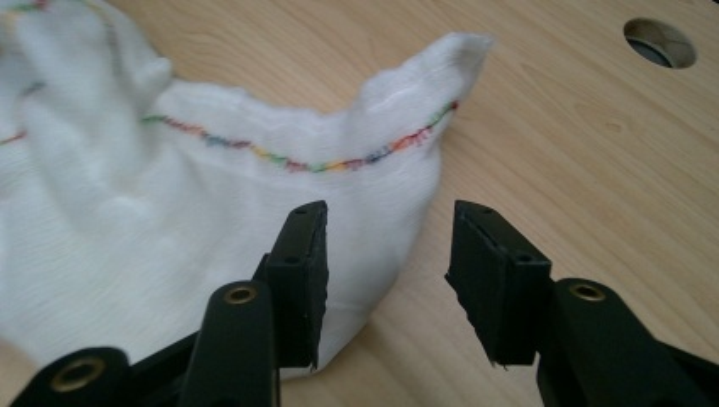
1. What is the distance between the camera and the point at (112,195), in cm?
10.5 centimeters
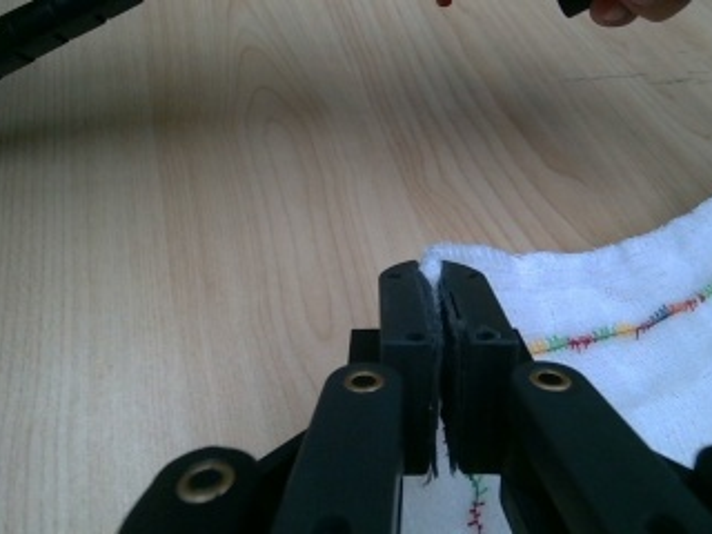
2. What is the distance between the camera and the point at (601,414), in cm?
6.1 centimeters
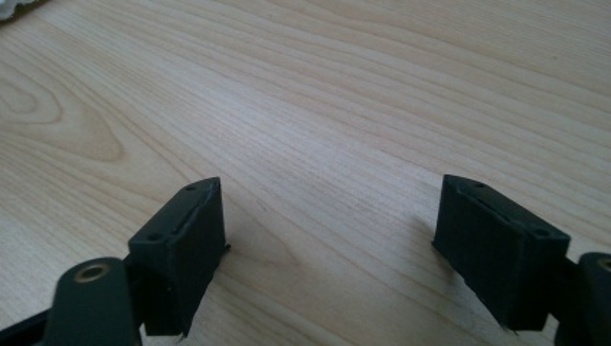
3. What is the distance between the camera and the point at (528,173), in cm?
12.1 centimeters
